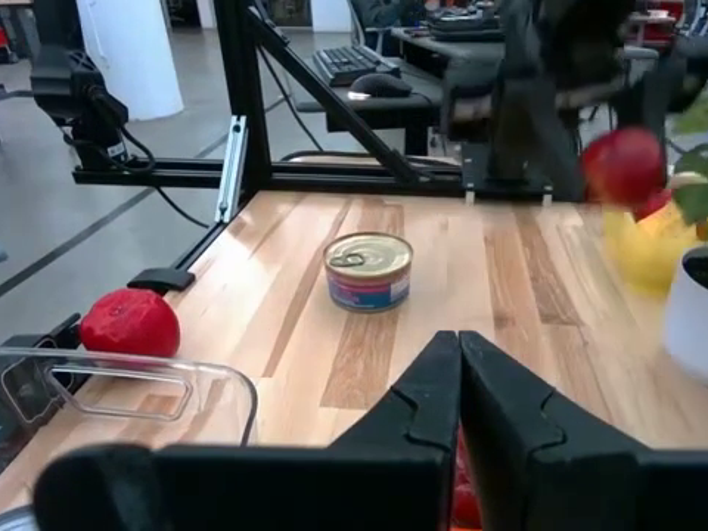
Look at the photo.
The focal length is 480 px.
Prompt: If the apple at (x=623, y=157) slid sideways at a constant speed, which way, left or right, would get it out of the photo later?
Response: left

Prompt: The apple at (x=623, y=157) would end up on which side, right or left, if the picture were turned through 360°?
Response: right

